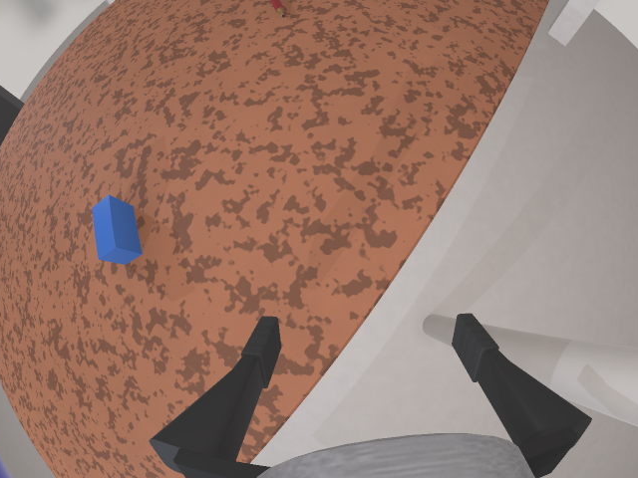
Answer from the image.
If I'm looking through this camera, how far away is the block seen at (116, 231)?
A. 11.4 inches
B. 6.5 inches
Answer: B.
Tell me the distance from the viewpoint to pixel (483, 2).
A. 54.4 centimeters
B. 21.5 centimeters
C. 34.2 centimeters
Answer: B.
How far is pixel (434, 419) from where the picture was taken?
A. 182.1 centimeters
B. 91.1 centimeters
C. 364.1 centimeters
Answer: B.
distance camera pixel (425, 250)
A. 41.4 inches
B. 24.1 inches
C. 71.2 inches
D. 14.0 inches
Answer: A.
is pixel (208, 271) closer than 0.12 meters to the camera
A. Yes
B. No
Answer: B.
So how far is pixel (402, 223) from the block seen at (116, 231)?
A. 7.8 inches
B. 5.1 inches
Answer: A.
